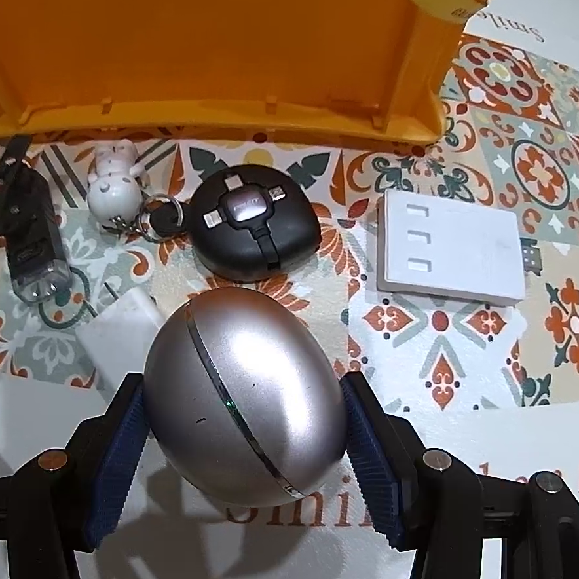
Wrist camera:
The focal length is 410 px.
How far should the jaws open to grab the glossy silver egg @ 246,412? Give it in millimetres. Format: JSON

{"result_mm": 50}

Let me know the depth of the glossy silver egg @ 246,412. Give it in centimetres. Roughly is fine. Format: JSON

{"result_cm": 9}

